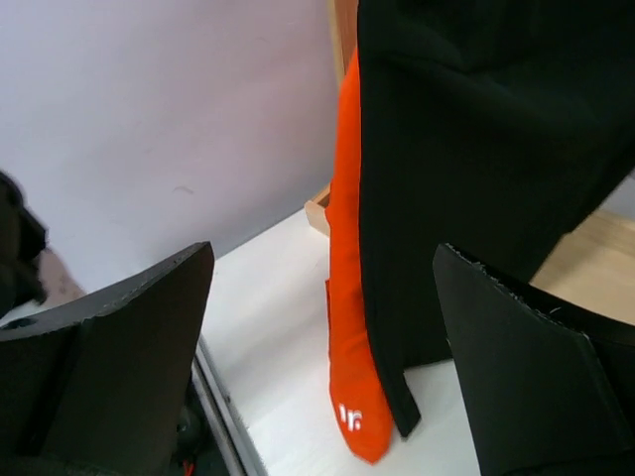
How far apart are the spot at (47, 55) and the spot at (107, 402) in real space, point to point? Measure in centimetres. Number only.
51.2
Identify the one closer to the camera: the spot at (226, 72) or the spot at (107, 402).
spot at (107, 402)
Find the depth of the spot at (39, 452). Measure in centimetres. Number only.
6.4
Looking at this photo, what's the depth of the spot at (131, 47)? Measure in centimetres. Number only.
48.8
Seen from the camera, which is farther off, the spot at (315, 290) or the spot at (47, 55)?
spot at (315, 290)
Estimate the real-world distance between the spot at (315, 290) and the spot at (143, 24). Measure in centimetres. Number only.
44.2
What is the distance between the camera and the spot at (143, 24)? Measure in centimetres. Number only.
48.2
